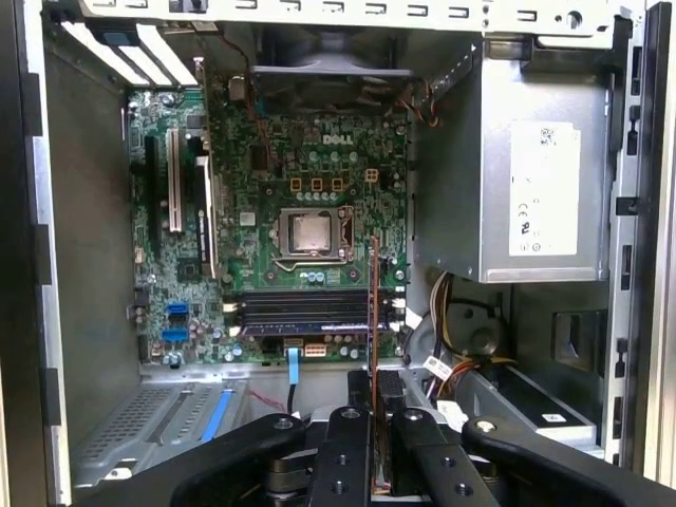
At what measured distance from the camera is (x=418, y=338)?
406 mm

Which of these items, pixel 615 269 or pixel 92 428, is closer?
pixel 615 269

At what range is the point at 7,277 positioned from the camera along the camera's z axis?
20.6 cm

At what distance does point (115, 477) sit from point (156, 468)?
0.195 meters

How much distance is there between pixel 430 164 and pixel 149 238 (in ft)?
0.817

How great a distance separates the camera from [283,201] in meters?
0.373

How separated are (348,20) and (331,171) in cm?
16.8

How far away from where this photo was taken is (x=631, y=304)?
0.803 ft

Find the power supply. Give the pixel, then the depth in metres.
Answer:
(496, 106), 0.238 metres

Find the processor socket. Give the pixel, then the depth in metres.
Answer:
(313, 231), 0.374 metres

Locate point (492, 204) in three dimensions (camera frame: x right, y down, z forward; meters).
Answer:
(0.090, -0.031, 0.243)

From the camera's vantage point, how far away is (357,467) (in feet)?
0.290

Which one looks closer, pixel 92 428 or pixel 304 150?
pixel 92 428

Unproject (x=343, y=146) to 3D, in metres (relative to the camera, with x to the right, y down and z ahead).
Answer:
(0.005, -0.100, 0.374)

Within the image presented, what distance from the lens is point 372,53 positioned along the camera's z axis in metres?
0.233

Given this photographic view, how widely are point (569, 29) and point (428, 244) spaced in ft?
0.578

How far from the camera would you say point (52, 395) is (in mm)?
224

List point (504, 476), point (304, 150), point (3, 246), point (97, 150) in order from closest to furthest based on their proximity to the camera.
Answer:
point (504, 476)
point (3, 246)
point (97, 150)
point (304, 150)

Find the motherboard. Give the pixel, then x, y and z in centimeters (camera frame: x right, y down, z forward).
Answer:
(254, 181), at (-7.5, -6.8, 37.0)

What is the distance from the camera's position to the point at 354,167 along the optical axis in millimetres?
376
